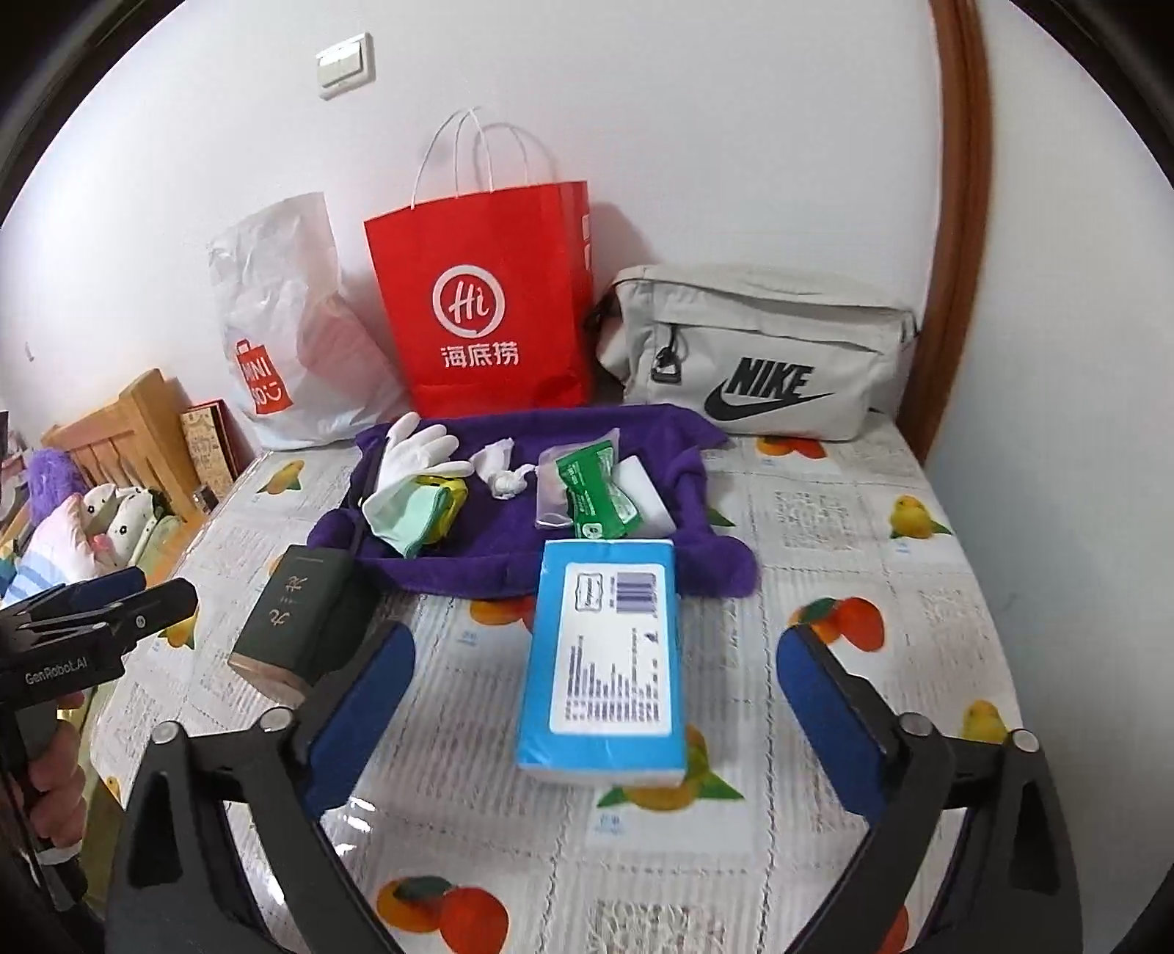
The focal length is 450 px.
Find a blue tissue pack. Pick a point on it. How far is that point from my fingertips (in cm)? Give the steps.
Where the fingertips would meet: at (600, 623), depth ~ 12.9 cm
Blue tissue pack: at (610, 646), depth ~ 25.0 cm
Ahead = object depth - fingertip depth = 25.0 - 12.9 = 12.1 cm
Right of the fingertips ~ 0.6 cm
Down from the fingertips ~ 4.8 cm
Straight-line distance = sqrt(ahead**2 + right**2 + down**2) = sqrt(12.1**2 + 0.6**2 + 4.8**2) = 13.0 cm
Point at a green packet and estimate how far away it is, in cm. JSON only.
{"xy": [599, 496], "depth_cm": 36.4}
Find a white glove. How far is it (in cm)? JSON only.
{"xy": [421, 452], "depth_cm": 40.2}
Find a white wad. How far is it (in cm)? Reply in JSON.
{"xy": [502, 478], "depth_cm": 42.3}
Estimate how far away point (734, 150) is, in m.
0.402
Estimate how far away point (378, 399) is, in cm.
52.1
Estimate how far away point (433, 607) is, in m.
0.344
